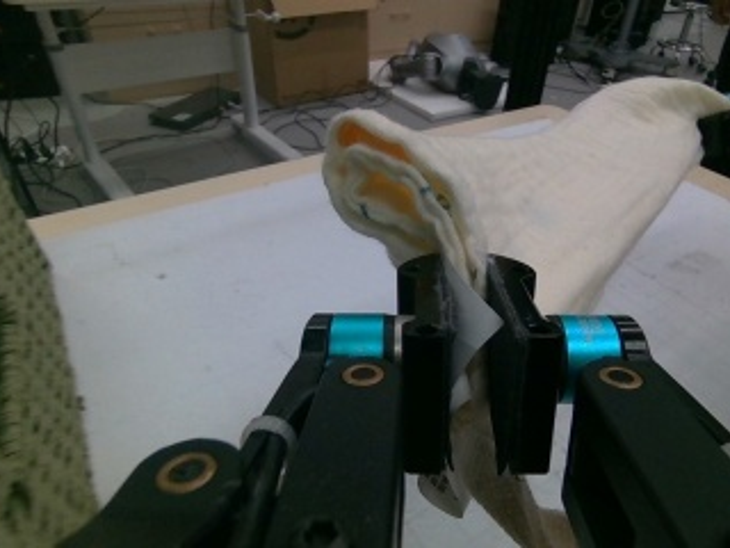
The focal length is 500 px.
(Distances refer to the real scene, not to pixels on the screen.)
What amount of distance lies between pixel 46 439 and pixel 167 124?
2.20m

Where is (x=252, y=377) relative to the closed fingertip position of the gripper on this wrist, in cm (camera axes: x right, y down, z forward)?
(-8.7, 5.4, 18.8)

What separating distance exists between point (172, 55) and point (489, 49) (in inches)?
91.06

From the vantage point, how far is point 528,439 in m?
0.08

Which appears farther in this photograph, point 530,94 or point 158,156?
point 158,156

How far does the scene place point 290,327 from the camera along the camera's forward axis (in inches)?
13.09

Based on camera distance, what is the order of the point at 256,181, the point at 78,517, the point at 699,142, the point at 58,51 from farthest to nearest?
the point at 58,51 → the point at 256,181 → the point at 699,142 → the point at 78,517

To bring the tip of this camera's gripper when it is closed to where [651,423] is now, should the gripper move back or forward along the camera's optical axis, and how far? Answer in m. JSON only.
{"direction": "back", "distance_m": 0.052}

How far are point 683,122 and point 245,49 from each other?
1.84m

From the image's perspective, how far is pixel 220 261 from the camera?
38.9 cm

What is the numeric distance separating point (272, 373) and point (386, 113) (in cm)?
225.2

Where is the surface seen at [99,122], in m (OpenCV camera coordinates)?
(-1.136, -0.653, 2.240)

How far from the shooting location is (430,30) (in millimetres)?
3019

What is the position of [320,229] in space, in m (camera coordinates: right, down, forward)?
(-0.036, -0.038, 0.424)

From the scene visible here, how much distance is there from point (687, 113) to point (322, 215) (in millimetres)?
285

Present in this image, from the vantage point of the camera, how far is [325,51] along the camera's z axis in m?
2.38

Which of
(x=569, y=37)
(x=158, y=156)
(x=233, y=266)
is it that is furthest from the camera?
(x=569, y=37)

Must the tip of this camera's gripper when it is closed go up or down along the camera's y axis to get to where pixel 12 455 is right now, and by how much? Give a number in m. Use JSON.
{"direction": "down", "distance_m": 0.054}

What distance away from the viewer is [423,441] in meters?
0.08

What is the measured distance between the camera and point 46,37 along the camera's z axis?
150.5 cm

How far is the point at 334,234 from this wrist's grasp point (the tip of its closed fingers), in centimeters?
31.4

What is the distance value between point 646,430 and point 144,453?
26.0 centimetres

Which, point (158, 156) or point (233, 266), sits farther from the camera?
point (158, 156)

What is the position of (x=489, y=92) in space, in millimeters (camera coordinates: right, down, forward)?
(606, -883, 2359)

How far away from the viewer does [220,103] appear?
230.0 centimetres

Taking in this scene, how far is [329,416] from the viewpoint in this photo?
6.5 centimetres

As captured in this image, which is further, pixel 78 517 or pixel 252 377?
pixel 252 377
